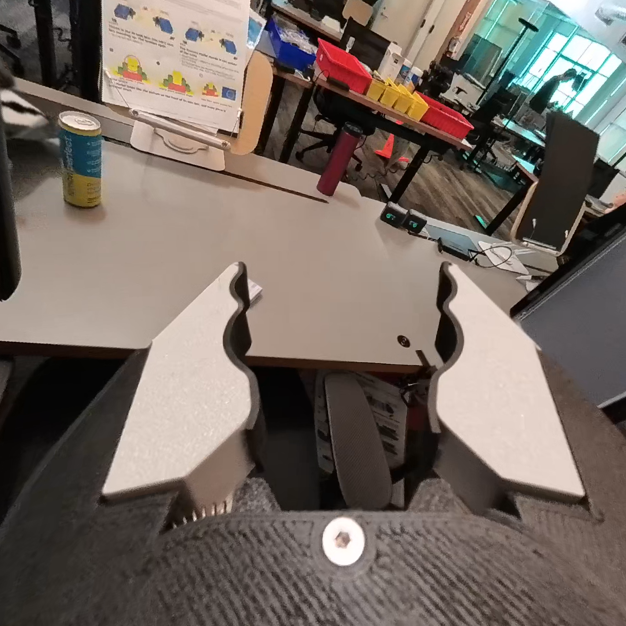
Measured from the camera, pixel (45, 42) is 192.5 centimetres away.
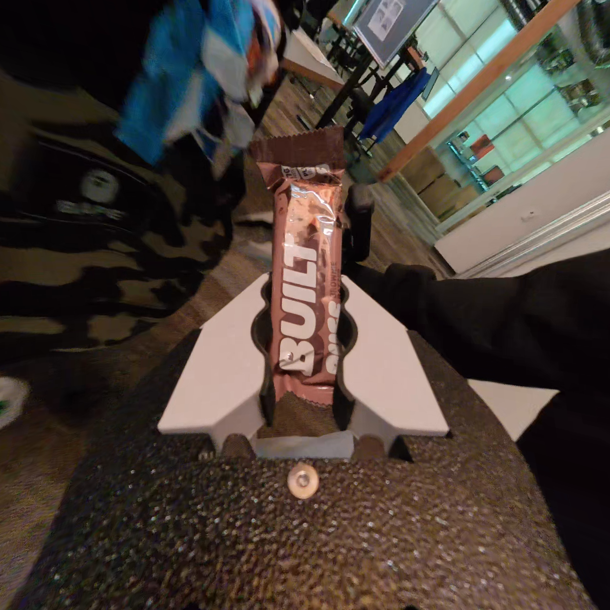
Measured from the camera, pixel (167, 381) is 7.5 centimetres away.
